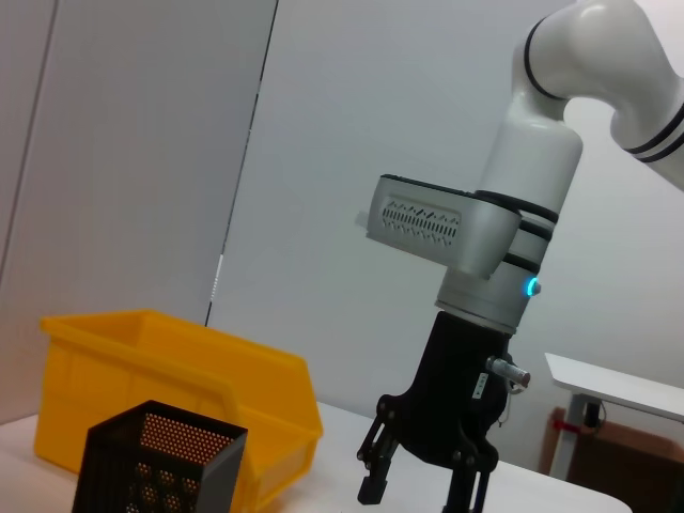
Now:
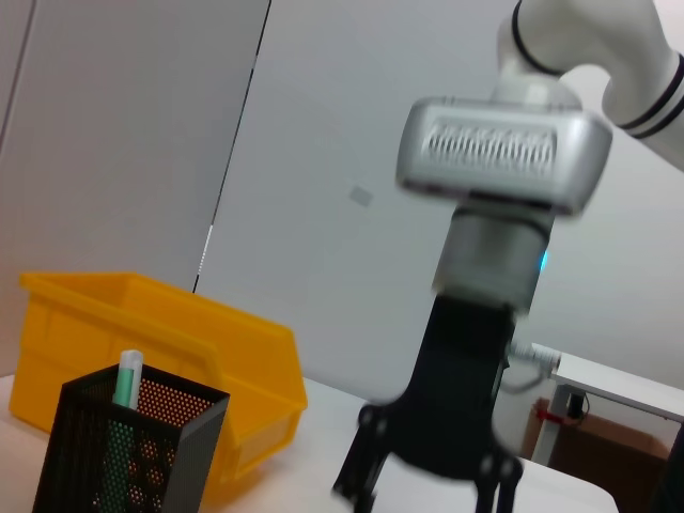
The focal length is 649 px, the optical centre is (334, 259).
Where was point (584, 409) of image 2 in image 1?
[600, 417]
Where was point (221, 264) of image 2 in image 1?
[232, 293]
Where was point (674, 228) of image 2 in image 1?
[681, 231]
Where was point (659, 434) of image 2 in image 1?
[677, 438]
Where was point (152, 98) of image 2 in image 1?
[159, 139]
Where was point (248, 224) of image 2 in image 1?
[256, 253]
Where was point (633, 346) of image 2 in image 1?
[646, 352]
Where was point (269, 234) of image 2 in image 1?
[278, 262]
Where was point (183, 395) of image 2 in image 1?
[203, 433]
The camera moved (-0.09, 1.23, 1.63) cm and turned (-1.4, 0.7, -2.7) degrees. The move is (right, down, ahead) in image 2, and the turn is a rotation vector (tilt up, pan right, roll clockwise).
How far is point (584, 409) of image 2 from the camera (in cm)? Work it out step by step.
Same point in image 1: (600, 417)
Lens distortion: small
Corrected for the turn = (600, 417) rotated by (1.4, -0.7, 2.7) degrees = (582, 412)
Shift in y = 412 - 409 = 3 px, too small to triangulate
Depth by eye ~ 222.6 cm
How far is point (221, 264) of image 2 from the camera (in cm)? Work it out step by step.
Same point in image 1: (232, 293)
Lens distortion: small
Corrected for the turn = (232, 293) rotated by (1.4, -0.7, 2.7) degrees = (223, 272)
Shift in y = 272 - 264 = 8 px, too small to triangulate
Depth by eye ~ 94.3 cm
